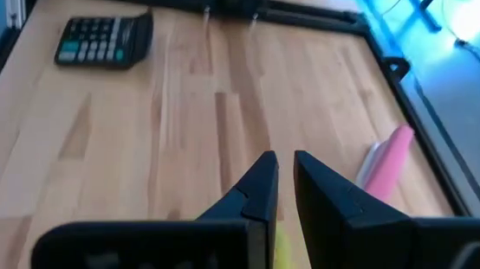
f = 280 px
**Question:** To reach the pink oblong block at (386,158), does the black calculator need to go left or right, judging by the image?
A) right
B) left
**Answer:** A

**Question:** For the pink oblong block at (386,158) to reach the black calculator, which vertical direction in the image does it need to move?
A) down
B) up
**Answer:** B

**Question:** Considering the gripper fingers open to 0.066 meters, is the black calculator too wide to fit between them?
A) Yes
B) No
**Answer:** A

